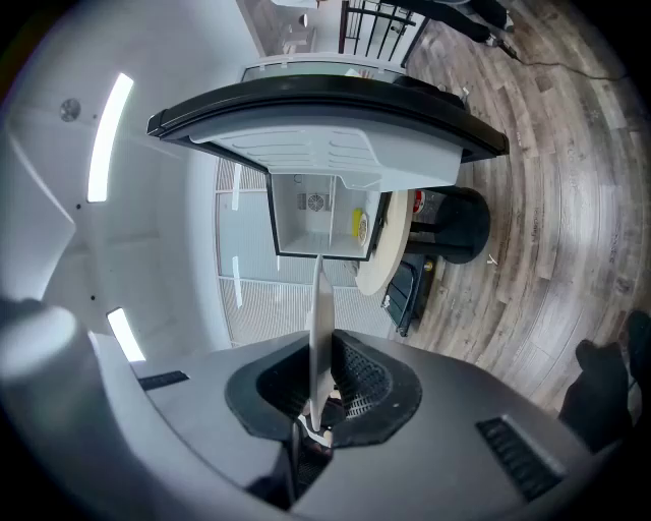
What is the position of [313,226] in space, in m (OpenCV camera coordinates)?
(-0.079, -0.173, 0.836)

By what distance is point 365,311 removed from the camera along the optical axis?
1.890 metres

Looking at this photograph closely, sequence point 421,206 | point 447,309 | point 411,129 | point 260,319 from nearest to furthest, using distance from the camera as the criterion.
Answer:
point 411,129 < point 447,309 < point 421,206 < point 260,319

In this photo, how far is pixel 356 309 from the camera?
6.171ft

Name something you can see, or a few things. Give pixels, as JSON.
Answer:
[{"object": "plate", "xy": [320, 337]}]

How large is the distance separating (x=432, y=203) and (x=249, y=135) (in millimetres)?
1535

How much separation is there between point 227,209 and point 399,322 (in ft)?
7.356

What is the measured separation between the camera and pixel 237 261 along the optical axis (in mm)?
1749

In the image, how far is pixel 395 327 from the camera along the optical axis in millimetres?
1858

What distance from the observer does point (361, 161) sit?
0.322 meters

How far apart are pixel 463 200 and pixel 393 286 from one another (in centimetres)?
106.4

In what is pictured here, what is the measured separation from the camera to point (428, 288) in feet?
3.994

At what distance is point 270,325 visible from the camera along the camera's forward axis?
196.7 cm

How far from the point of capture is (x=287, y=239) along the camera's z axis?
0.750 metres

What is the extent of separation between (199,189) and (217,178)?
307mm

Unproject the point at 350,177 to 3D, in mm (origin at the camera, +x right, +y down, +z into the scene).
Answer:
(67, -240, 427)

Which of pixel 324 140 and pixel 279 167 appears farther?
pixel 279 167

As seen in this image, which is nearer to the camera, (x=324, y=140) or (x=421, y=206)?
(x=324, y=140)
